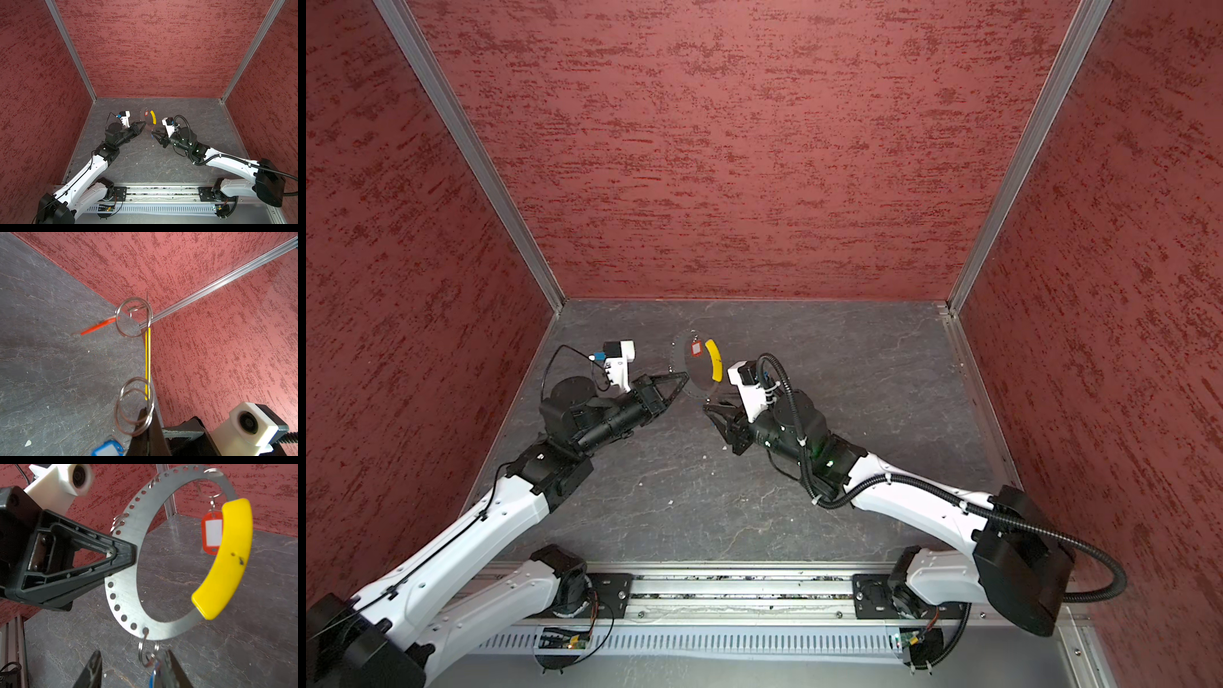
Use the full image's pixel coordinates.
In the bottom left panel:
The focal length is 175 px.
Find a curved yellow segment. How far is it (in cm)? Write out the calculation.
Position in the image: (230, 555)
Opposite edges: (206, 619), (247, 499)
Size in pixels = sqrt((247 - 206)^2 + (619 - 499)^2) = 127 px
Actual size: about 8.2 cm
Distance from the camera = focal length * actual size / size in pixels = 175 * 8.2 / 127 = 11.3 cm
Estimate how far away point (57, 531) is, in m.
0.137
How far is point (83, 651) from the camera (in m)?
0.409
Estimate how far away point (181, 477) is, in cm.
14.3
